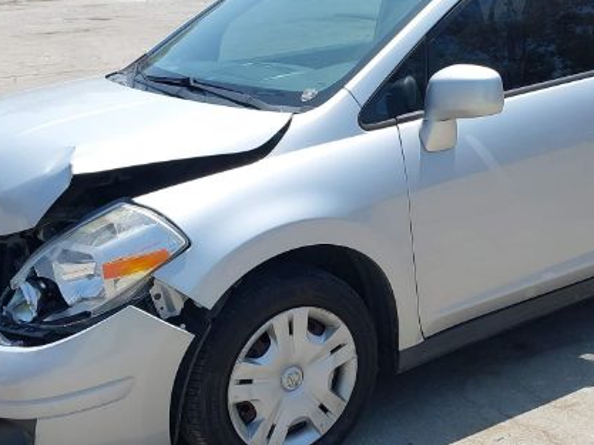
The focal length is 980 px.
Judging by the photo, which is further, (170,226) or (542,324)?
(542,324)

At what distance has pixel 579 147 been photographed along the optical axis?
3667mm

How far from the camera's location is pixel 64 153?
124 inches

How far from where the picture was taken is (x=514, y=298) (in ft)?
12.1

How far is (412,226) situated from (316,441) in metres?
0.79

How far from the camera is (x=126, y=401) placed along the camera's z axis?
114 inches

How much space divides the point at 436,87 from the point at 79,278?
1.27 meters

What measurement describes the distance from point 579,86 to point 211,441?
6.29 feet

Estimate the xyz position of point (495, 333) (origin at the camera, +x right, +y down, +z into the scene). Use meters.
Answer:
(0.74, 0.41, 3.67)

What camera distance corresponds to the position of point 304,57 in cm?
373

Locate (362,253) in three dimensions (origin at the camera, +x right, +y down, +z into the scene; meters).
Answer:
(0.22, 0.10, 3.22)

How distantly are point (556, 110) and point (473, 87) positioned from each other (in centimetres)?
66

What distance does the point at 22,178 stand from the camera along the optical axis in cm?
314

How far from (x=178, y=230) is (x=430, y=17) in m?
1.22

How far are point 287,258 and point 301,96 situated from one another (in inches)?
23.8

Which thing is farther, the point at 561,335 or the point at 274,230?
the point at 561,335

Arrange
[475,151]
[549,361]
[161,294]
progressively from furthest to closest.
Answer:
[549,361] > [475,151] > [161,294]

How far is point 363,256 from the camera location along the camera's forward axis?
3.25 metres

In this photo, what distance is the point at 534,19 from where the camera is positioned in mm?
3705

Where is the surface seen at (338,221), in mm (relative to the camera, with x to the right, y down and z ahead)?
(133, -3, 3134)

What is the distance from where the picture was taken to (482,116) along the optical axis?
3.23m

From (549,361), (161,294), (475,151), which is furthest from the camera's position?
(549,361)
